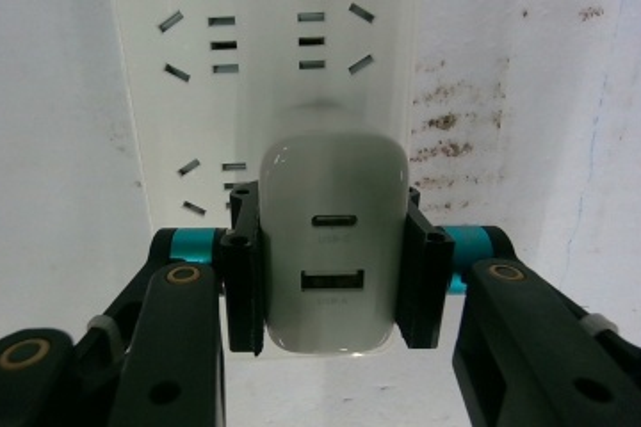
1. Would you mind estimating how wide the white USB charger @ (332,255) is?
0.031 meters
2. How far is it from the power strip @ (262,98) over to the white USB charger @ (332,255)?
0.055 meters
